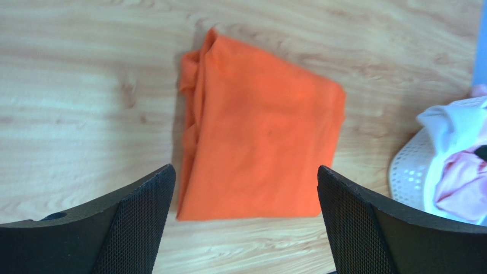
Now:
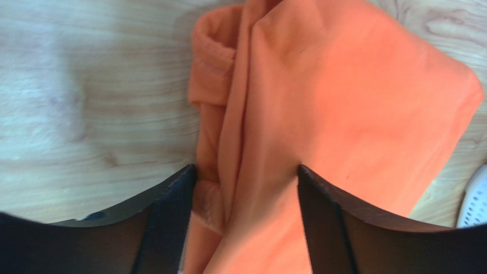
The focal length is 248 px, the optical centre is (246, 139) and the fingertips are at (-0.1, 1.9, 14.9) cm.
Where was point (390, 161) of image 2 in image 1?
[294, 128]
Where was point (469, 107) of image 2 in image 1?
[339, 101]
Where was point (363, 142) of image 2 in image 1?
[273, 114]
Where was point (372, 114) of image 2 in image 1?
[274, 99]
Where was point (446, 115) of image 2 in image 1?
[324, 104]
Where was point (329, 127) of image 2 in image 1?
[250, 103]
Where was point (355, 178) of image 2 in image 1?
[274, 136]
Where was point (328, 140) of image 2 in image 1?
[251, 110]
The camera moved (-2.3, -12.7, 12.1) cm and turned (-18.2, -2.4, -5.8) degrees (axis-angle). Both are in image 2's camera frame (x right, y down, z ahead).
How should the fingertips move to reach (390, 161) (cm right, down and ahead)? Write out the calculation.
Match in image 1: (294, 128)
Lens distortion: small
Corrected for the turn = (294, 128) rotated by (18.2, 2.4, 5.8) degrees = (314, 51)
Parallax in y = 51 - 161 = -110 px
Pixels from centre = 51 - 139 = -88 px
Depth = (focal length * move down - pixels from centre * move ahead) / parallax = (248 * (-12.7) - (-88) * 12.1) / (-110) = (-3149.6 - (-1064.8)) / (-110) = -2084.8 / (-110) = 19.0 cm
Right of the camera = (x - centre x) * depth / focal length = (390 - 246) * 19.0 / 248 = 11.0 cm
Down from the camera = (y - centre y) * depth / focal length = (161 - 139) * 19.0 / 248 = 1.7 cm
Offset = (right, down, depth) - fingertips = (11.0, 1.7, 19.0) - (-0.1, 1.9, 14.9) = (11.1, -0.2, 4.1) cm
Is that point where the fingertips would close? no
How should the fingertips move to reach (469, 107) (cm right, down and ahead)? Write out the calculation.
Match in image 1: (339, 101)
Lens distortion: small
Corrected for the turn = (339, 101) rotated by (18.2, 2.4, 5.8) degrees = (369, 24)
Parallax in x = 369 - 469 = -100 px
Pixels from centre = 369 - 246 = 123 px
Depth = (focal length * move right - pixels from centre * move ahead) / parallax = (248 * (-2.3) - 123 * 12.1) / (-100) = (-570.4 - 1488.3) / (-100) = -2058.7 / (-100) = 20.6 cm
Right of the camera ~ 18.8 cm
Down from the camera ~ -2.7 cm
Offset = (right, down, depth) - fingertips = (18.8, -2.7, 20.6) - (-0.1, 1.9, 14.9) = (18.9, -4.6, 5.7) cm
Is that point where the fingertips would close? no
